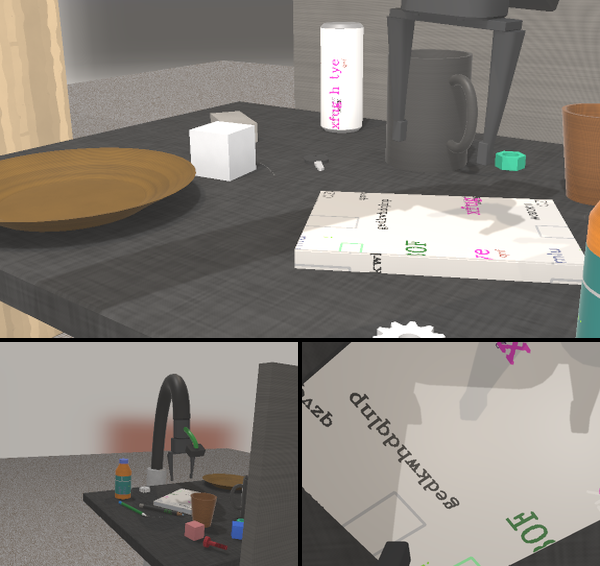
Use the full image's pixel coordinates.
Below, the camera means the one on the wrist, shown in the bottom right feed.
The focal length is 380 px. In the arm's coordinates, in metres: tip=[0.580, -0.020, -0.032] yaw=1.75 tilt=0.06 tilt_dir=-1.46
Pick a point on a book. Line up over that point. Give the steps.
Book: at (503, 431)
Spot straight below the gripper: (516, 467)
Gap right in the image: about -0.006 m
Gap up in the image: about 0.017 m
Image right, in the arm's axes = (cos(yaw), sin(yaw)) = (cos(1.75), sin(1.75)) = (-0.178, 0.984)
Image up, in the arm's axes = (-sin(yaw), cos(yaw)) = (-0.984, -0.178)
Move = gap right * image right + gap up * image up = -0.006 * (-0.178, 0.984) + 0.017 * (-0.984, -0.178) = (-0.016, -0.009) m
New position = tip + move = (0.580, -0.020) + (-0.016, -0.009) = (0.564, -0.029) m
Distance to move = sqrt((-0.016)^2 + (-0.009)^2) = 0.018 m
Already lined up (within 0.02 m)? 0.018 < 0.02, so yes
